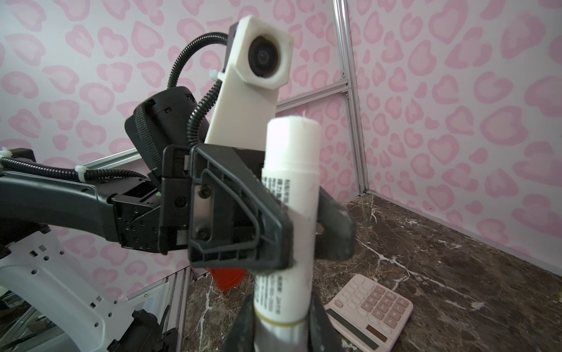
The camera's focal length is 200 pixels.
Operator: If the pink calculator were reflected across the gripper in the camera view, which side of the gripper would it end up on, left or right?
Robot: left
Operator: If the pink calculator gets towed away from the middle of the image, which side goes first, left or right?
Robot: right
